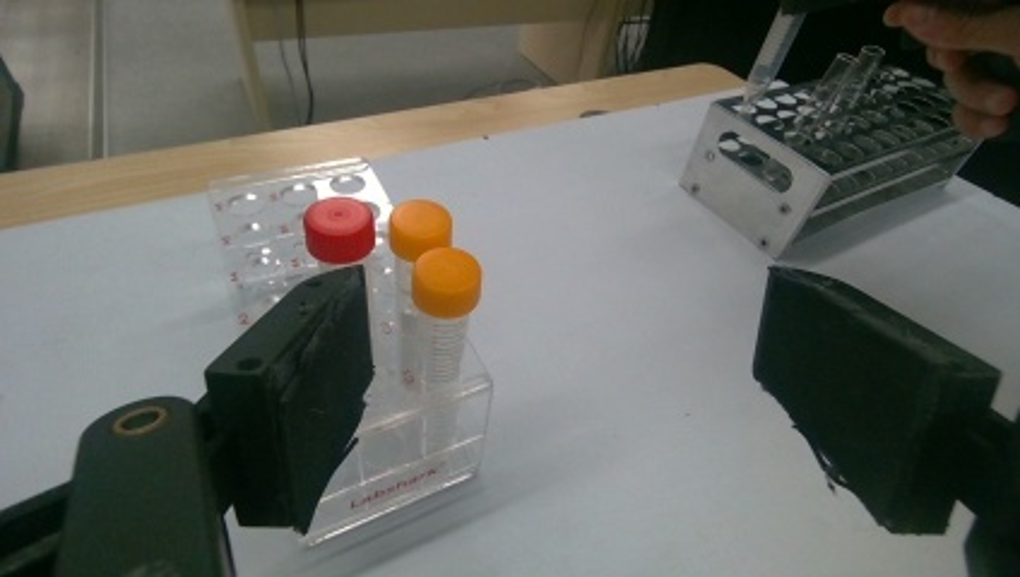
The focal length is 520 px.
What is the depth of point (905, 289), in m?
0.367
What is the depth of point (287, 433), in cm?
6.5
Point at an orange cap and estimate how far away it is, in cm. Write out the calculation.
Location: (448, 270)
Edges: (446, 248), (446, 316)
Span in the image = 316 - 248 = 68 px
Actual span ≈ 2.1 cm
Depth = focal length × actual span / span in the image = 520 × 2.1 / 68 = 16.1 cm
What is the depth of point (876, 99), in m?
0.413
